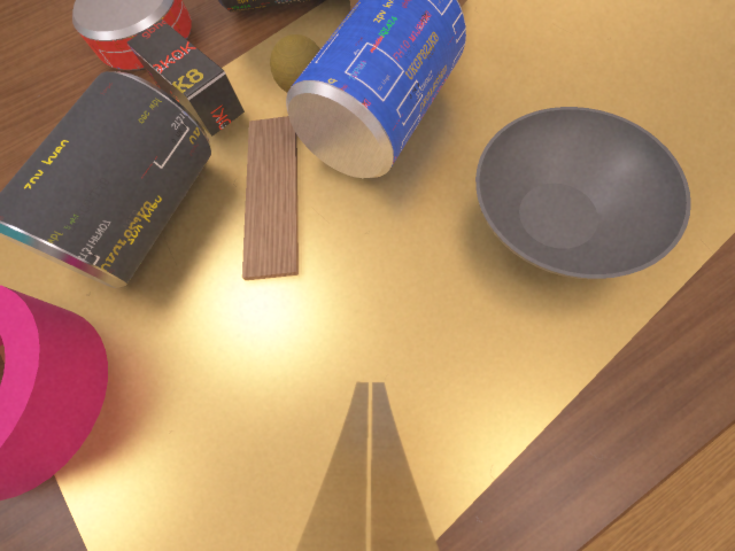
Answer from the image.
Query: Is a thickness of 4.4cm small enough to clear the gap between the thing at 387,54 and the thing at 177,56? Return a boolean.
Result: True
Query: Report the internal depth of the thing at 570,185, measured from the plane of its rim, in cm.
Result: 3.2
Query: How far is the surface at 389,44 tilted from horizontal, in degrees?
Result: 22
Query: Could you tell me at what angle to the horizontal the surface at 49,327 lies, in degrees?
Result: 90
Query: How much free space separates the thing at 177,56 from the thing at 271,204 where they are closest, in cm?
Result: 1.4
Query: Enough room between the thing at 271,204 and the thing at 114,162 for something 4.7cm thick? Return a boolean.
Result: False
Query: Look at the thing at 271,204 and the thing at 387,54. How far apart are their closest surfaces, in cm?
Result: 1.4
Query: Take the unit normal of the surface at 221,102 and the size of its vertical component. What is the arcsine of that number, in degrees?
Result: 0
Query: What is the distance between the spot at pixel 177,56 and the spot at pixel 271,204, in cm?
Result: 12.6
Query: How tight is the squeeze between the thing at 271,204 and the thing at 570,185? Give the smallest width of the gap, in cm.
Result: 11.3
